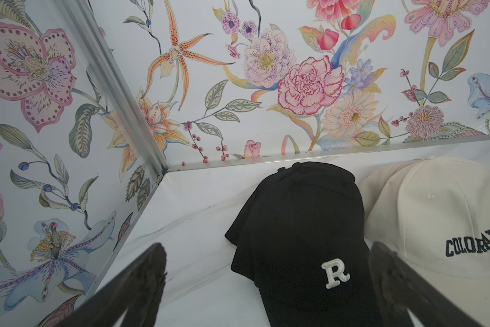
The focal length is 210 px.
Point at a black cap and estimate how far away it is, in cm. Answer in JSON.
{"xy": [296, 230], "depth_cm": 24.8}
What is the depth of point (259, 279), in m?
0.27
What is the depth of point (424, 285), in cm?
6.7
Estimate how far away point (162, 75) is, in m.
0.48
